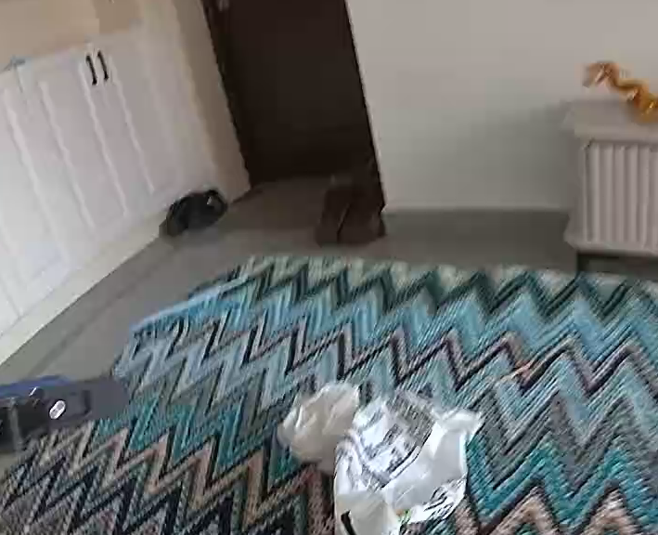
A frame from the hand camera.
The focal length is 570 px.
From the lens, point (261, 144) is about 2.64 metres away.
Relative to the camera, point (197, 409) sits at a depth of 0.40 metres.
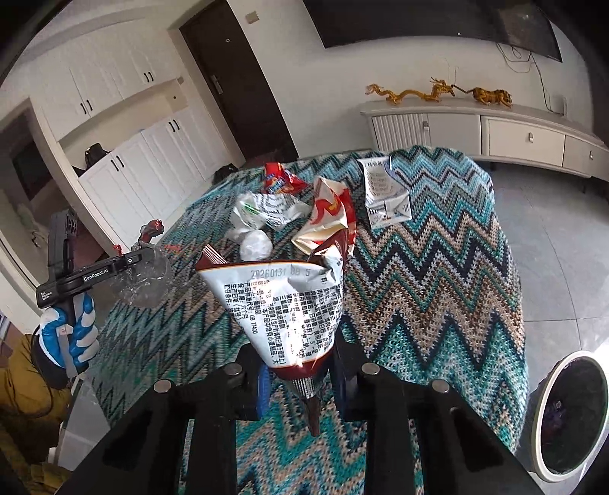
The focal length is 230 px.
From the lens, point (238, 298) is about 0.09 metres away.
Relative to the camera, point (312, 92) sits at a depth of 1.19 metres.
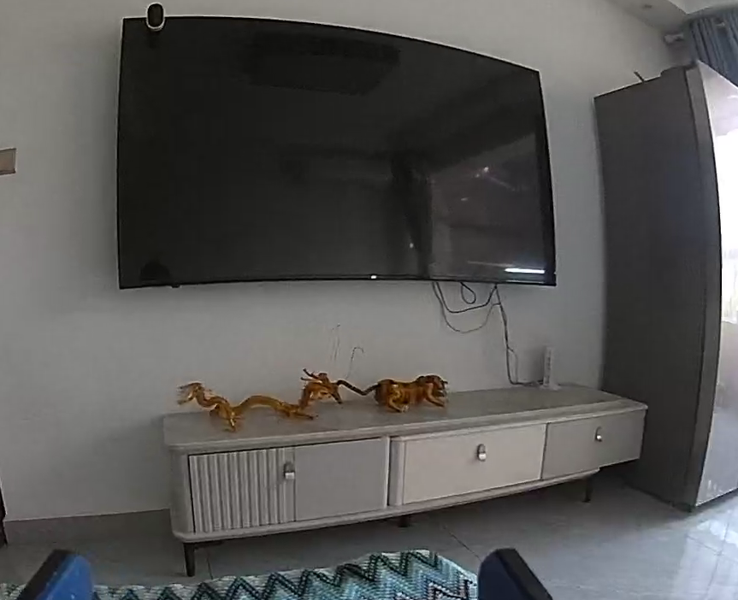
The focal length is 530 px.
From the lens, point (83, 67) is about 1.40 metres away.
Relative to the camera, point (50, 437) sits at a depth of 1.37 metres.
